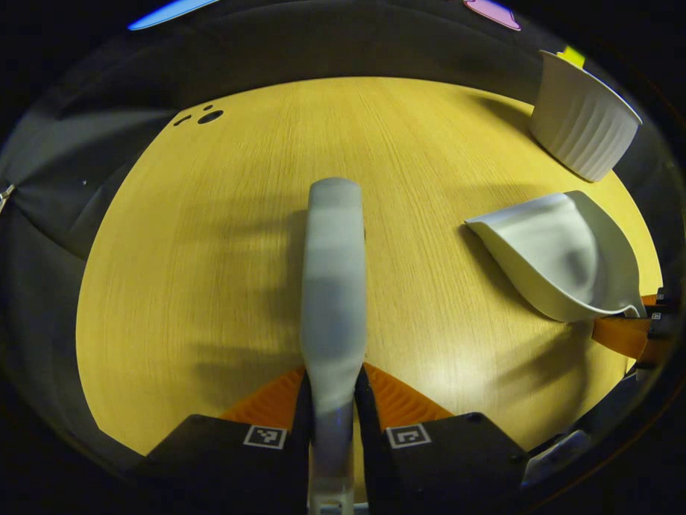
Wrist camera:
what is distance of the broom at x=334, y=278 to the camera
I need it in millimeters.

121 mm

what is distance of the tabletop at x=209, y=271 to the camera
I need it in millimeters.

185 mm

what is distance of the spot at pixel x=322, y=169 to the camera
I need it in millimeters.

230 mm

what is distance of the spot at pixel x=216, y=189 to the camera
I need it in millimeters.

228 mm

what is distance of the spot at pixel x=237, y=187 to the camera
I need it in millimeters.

227 mm

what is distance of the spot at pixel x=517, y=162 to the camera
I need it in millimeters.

237 mm

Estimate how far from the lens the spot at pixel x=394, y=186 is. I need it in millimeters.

217 mm

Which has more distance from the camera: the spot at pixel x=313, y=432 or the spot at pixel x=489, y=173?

The spot at pixel x=489, y=173

